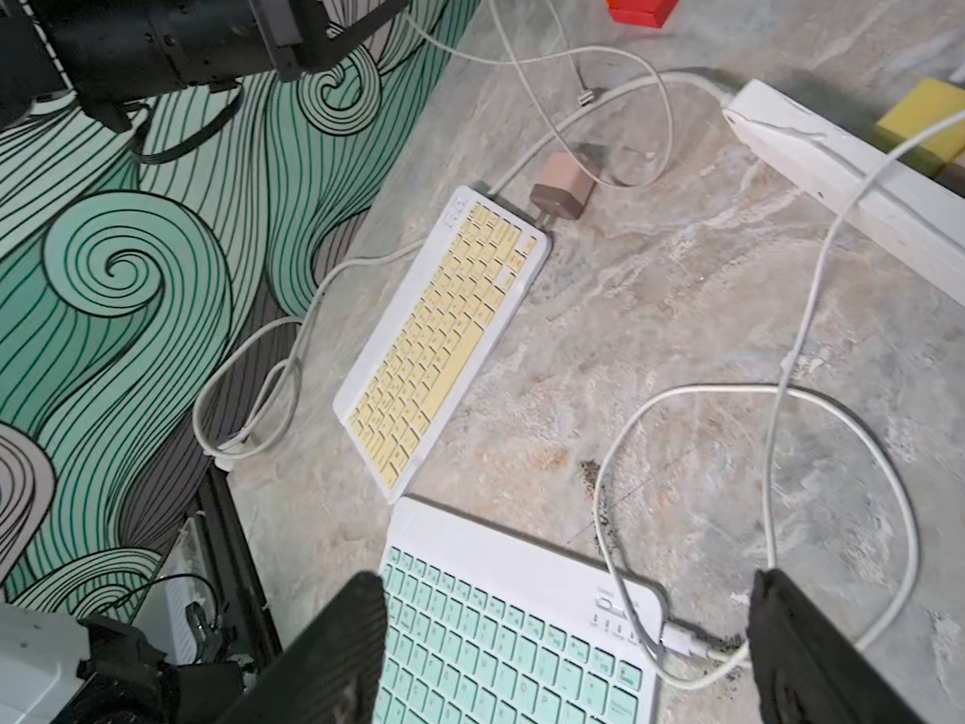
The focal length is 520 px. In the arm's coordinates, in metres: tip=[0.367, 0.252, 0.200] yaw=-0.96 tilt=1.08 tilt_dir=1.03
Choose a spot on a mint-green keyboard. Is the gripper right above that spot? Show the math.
Mint-green keyboard: at (506, 656)
Where the gripper would land: (825, 597)
Error right in the image ≈ -0.190 m
Error up in the image ≈ -0.033 m
Image right, in the arm's axes = (cos(yaw), sin(yaw)) = (cos(-0.96), sin(-0.96)) = (0.574, -0.819)
Image up, in the arm's axes = (-sin(yaw), cos(yaw)) = (0.819, 0.574)
Move = error right × image right + error up × image up = -0.190 × (0.574, -0.819) + (-0.033) × (0.819, 0.574) = (-0.136, 0.137) m
Goal = tip + move = (0.367, 0.252) + (-0.136, 0.137) = (0.231, 0.389) m
Distance to move = √((-0.136)² + 0.137²) = 0.193 m
Lined up (within 0.02 m)? 0.193 ≥ 0.02, so no
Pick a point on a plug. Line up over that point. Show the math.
Plug: at (679, 640)
Where the gripper would land: (825, 597)
Error right in the image ≈ -0.073 m
Error up in the image ≈ -0.019 m
Image right, in the arm's axes = (cos(yaw), sin(yaw)) = (cos(-0.96), sin(-0.96)) = (0.574, -0.819)
Image up, in the arm's axes = (-sin(yaw), cos(yaw)) = (0.819, 0.574)
Move = error right × image right + error up × image up = -0.073 × (0.574, -0.819) + (-0.019) × (0.819, 0.574) = (-0.057, 0.049) m
Goal = tip + move = (0.367, 0.252) + (-0.057, 0.049) = (0.310, 0.301) m
Distance to move = √((-0.057)² + 0.049²) = 0.075 m
Lined up before the move (within 0.02 m)? 0.075 ≥ 0.02, so no
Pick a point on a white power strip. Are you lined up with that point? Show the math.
White power strip: at (959, 237)
Where the gripper would land: (825, 597)
Error right in the image ≈ 0.086 m
Error up in the image ≈ 0.125 m
Image right, in the arm's axes = (cos(yaw), sin(yaw)) = (cos(-0.96), sin(-0.96)) = (0.574, -0.819)
Image up, in the arm's axes = (-sin(yaw), cos(yaw)) = (0.819, 0.574)
Move = error right × image right + error up × image up = 0.086 × (0.574, -0.819) + 0.125 × (0.819, 0.574) = (0.152, 0.001) m
Goal = tip + move = (0.367, 0.252) + (0.152, 0.001) = (0.519, 0.253) m
Distance to move = √(0.152² + 0.001²) = 0.152 m
Lined up (within 0.02 m)? 0.152 ≥ 0.02, so no
